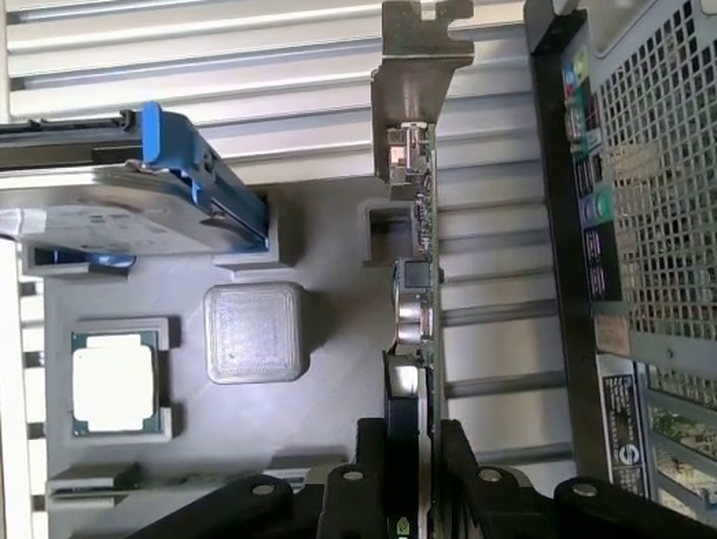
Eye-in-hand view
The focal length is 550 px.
At what distance from the camera does the spot at (359, 143) appear? Use centimetres. Number only. Answer: 30.8
please estimate depth for the silver end bracket
Use centimetres. Number only. It may not be in the frame, in which case answer NOT_FOUND. Answer: 13.5
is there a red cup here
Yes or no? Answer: No.
